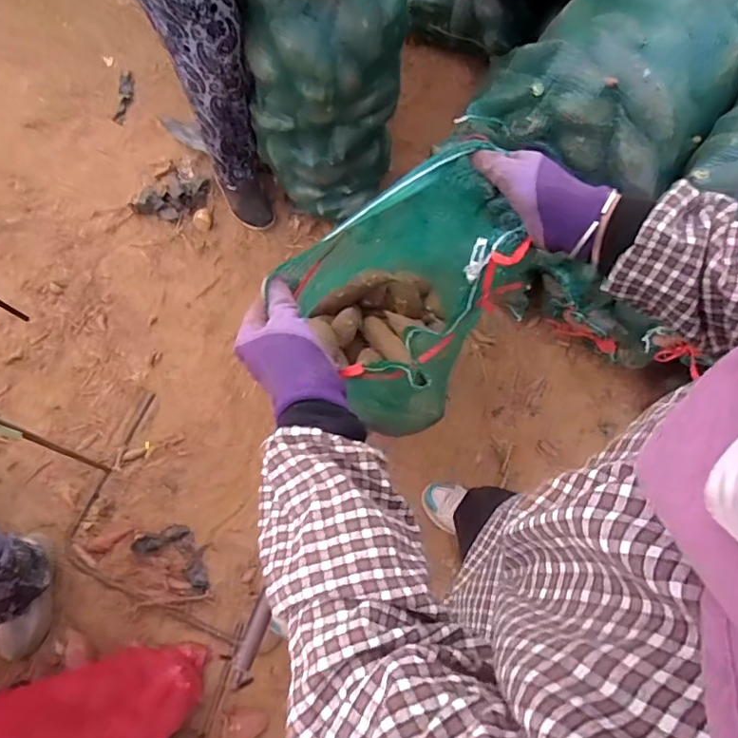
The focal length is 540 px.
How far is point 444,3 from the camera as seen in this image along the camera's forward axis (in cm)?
171.1

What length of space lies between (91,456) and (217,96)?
0.911 meters

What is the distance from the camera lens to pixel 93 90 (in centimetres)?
178.7

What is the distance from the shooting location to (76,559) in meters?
1.245

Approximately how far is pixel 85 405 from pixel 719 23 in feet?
5.096

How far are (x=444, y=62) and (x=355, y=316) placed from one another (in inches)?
46.73

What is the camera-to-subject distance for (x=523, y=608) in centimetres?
28.8

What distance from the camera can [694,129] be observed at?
0.924 m

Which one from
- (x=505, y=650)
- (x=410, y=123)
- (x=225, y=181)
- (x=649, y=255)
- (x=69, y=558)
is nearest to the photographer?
(x=505, y=650)

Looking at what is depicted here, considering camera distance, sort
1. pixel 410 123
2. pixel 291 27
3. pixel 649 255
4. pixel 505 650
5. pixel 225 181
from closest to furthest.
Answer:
pixel 505 650 < pixel 649 255 < pixel 291 27 < pixel 225 181 < pixel 410 123

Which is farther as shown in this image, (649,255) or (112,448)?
(112,448)

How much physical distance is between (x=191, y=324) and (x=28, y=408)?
466 millimetres

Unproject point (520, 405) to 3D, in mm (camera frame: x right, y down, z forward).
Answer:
(395, 94, 1433)

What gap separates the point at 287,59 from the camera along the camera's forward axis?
111.4 cm

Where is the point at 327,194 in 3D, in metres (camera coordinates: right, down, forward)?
(-0.111, -0.464, 1.431)

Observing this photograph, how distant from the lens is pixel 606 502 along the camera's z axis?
24.7 cm

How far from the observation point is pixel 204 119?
50.93 inches

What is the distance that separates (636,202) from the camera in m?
0.928

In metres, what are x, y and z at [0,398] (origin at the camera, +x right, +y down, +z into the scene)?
(-0.971, 0.077, 1.414)

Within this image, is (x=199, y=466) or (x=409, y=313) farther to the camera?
(x=199, y=466)

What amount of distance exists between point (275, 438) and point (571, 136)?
2.640 feet

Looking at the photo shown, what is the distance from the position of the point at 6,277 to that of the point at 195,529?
96.6 centimetres

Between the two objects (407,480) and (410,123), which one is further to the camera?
(410,123)
